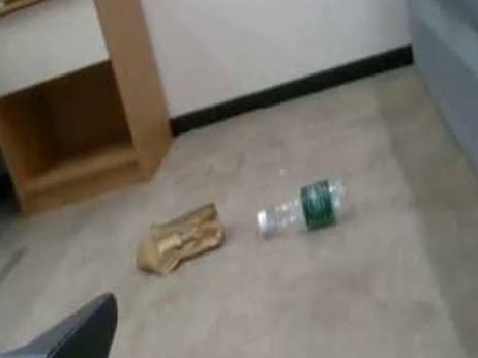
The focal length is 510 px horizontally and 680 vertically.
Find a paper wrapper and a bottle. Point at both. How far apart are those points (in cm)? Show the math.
Paper wrapper: pixel (196, 233), depth ≈ 102.9 cm
Bottle: pixel (317, 209), depth ≈ 95.7 cm
Gap in the image plane ≈ 24.0 cm
Depth gap = 102.9 − 95.7 = 7.2 cm
Straight-line distance = √(gap in the image plane² + depth gap²) = √(24.0² + 7.2²) = 25.1 cm
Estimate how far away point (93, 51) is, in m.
1.343
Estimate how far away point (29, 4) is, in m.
1.299
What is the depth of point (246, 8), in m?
1.613
